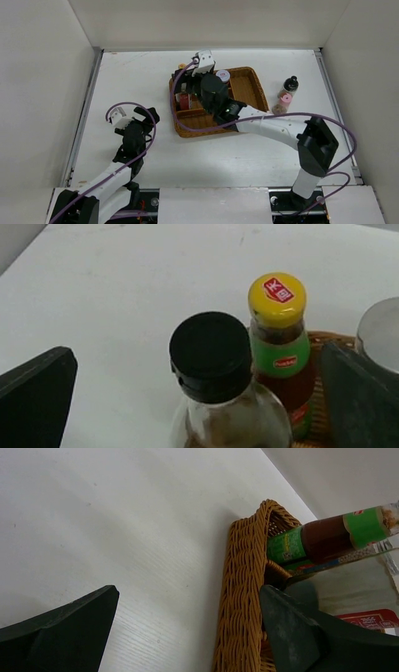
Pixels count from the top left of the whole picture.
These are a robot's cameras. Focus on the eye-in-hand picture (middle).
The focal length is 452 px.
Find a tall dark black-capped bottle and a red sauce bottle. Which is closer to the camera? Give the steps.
Tall dark black-capped bottle: at (226, 441), depth ~ 20.6 cm
Red sauce bottle: at (280, 349), depth ~ 27.3 cm
Depths: 20.6 < 27.3
Closer: tall dark black-capped bottle
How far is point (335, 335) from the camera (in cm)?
39.0
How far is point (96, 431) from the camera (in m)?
0.438
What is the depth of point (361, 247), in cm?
52.5
